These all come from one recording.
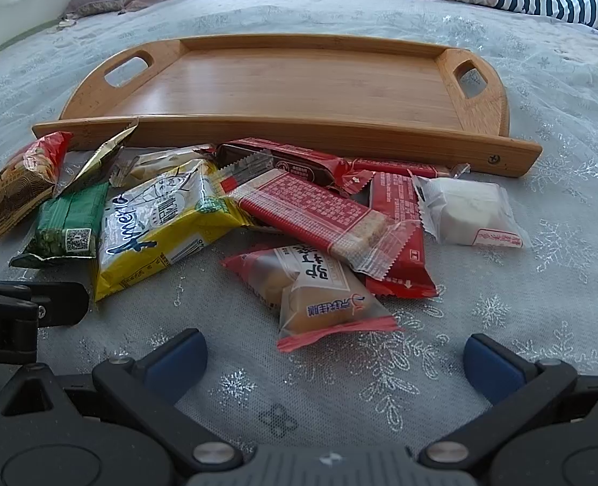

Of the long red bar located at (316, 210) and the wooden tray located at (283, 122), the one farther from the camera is the wooden tray.
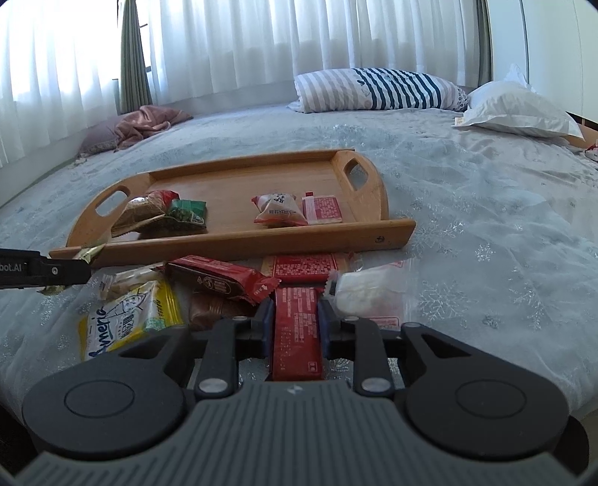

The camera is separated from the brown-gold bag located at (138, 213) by 24.9 centimetres.
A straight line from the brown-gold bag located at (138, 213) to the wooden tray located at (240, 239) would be 12.1 centimetres long.
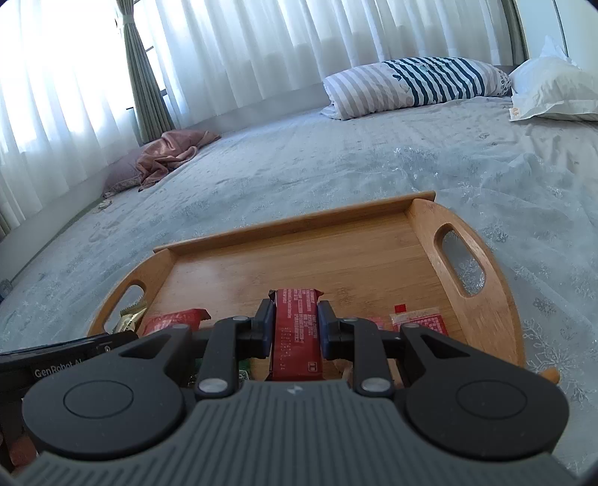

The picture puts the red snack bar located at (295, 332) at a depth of 11.2 centimetres.
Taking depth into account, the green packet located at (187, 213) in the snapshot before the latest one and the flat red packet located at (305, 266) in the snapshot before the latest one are 13.4 centimetres apart.
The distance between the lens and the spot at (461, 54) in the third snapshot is 112.7 centimetres.
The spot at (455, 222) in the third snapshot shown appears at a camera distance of 21.7 centimetres.
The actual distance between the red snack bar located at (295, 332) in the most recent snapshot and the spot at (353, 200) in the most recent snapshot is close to 29.5 centimetres.
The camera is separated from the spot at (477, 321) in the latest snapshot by 15.2 centimetres.
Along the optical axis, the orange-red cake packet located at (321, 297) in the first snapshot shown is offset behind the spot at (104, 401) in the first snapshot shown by 6.3 centimetres.
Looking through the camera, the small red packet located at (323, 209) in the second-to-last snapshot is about 26.9 centimetres away.
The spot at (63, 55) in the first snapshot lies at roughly 57.3 centimetres from the camera.
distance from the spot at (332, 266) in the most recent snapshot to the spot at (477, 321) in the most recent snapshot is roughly 14.3 centimetres
